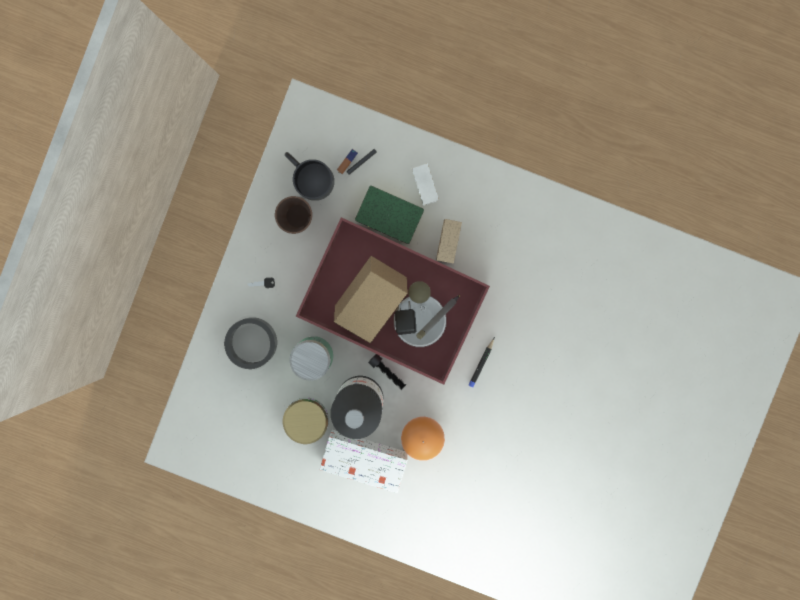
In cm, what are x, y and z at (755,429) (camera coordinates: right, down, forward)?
(67.1, 24.4, 255.5)

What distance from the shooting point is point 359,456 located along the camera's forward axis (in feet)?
8.069

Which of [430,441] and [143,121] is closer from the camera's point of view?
[430,441]

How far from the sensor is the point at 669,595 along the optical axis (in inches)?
101.09

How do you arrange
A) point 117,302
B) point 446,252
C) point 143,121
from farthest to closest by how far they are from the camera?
1. point 117,302
2. point 143,121
3. point 446,252

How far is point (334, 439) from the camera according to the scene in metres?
2.458

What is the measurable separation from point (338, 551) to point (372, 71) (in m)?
1.184

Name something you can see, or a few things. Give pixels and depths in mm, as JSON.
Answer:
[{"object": "can", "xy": [305, 420], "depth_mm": 2522}]

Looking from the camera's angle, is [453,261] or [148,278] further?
[148,278]

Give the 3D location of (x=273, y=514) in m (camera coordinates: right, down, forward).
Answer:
(-0.313, 0.530, 3.346)

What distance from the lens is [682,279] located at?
254.5 centimetres

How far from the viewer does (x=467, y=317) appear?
254.6cm

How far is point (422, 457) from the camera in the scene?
2.496 m

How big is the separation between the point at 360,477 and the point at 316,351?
244mm

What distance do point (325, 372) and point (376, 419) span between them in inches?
7.15

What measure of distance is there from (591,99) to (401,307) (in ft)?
3.412

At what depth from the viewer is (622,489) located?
2.560 m

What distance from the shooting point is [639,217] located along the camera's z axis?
2541mm
